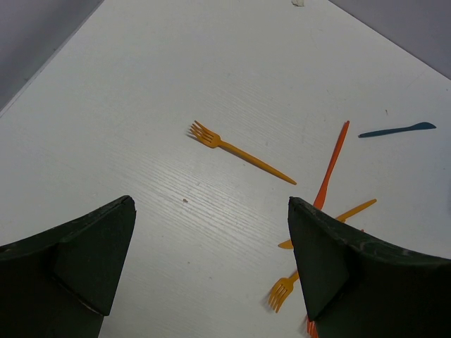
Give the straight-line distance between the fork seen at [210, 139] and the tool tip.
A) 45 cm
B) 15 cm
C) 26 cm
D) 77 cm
C
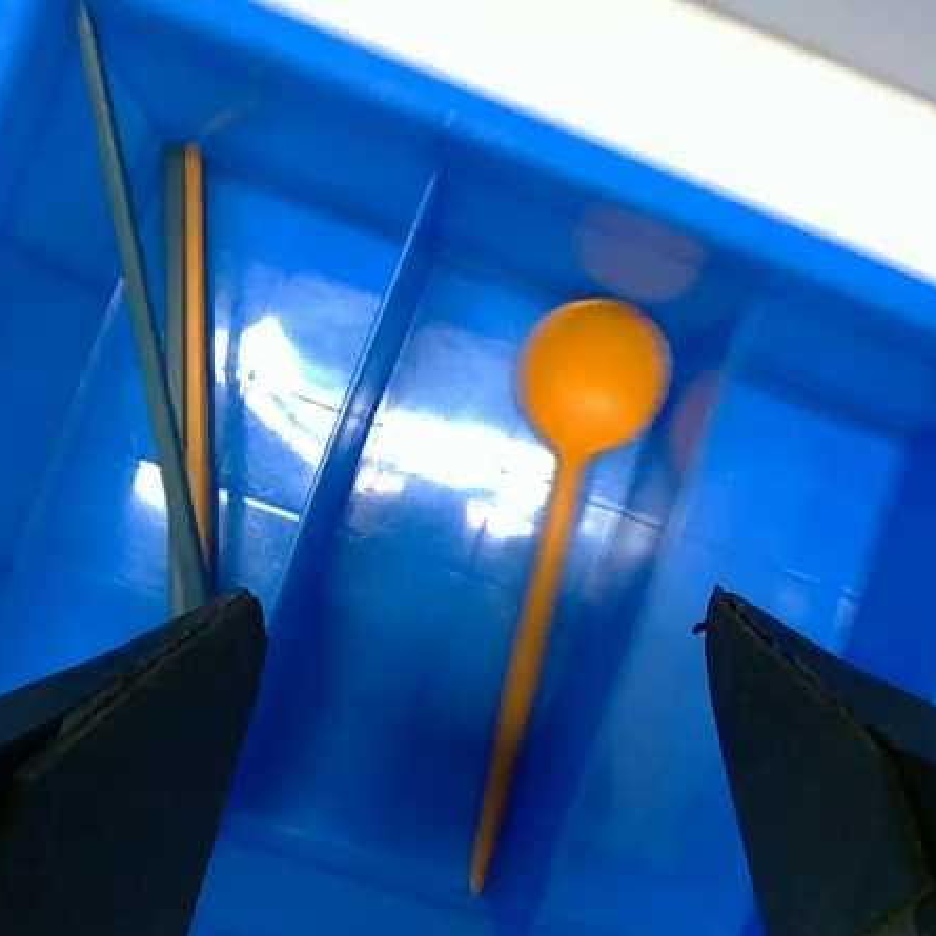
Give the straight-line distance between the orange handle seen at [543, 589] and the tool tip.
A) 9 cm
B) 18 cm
A
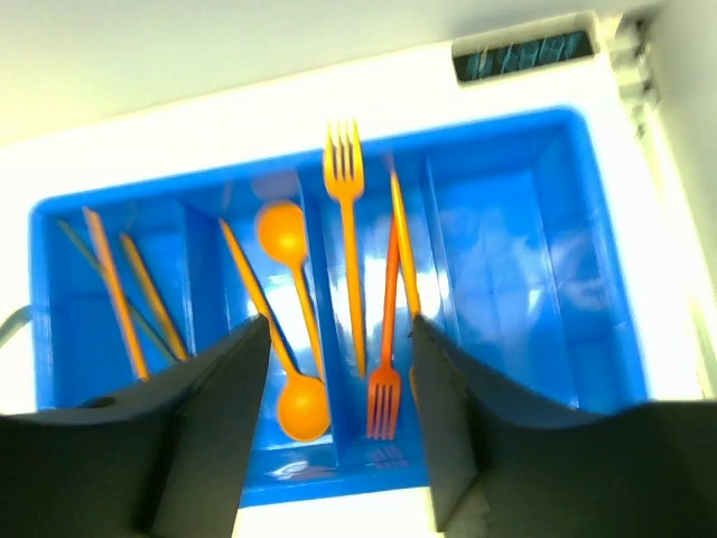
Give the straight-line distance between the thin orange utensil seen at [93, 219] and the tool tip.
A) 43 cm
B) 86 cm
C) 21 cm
C
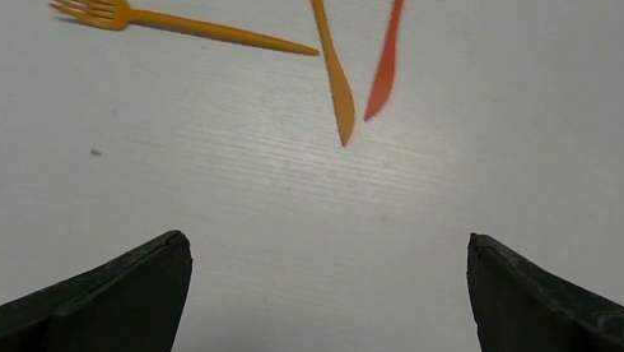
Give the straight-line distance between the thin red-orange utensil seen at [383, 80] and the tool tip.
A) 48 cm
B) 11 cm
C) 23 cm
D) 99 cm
C
